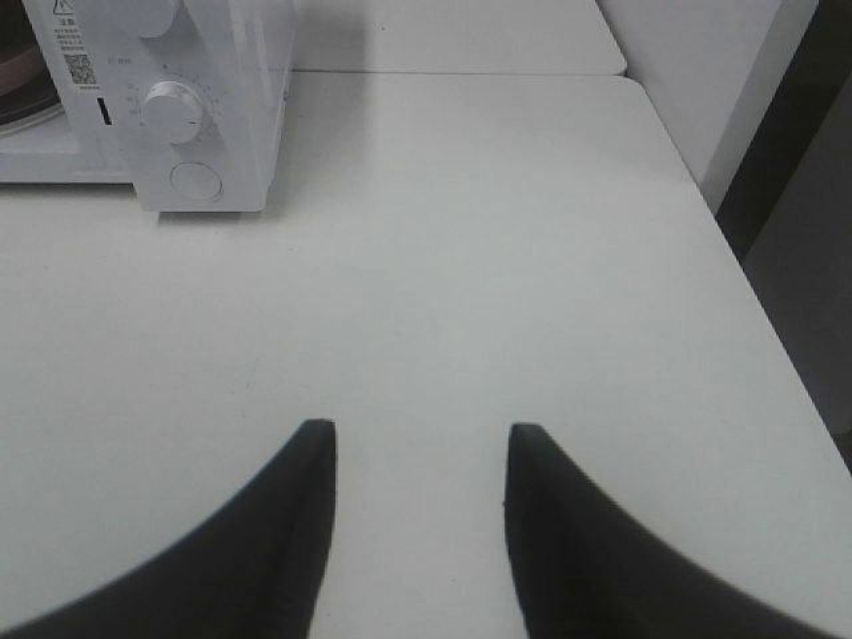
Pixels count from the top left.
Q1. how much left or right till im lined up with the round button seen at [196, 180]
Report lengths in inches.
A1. 6 in to the left.

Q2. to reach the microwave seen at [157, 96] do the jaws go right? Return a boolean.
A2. False

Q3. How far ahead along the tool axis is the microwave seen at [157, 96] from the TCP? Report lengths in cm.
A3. Approx. 34 cm.

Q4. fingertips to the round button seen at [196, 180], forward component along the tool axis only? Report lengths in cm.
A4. Approx. 39 cm.

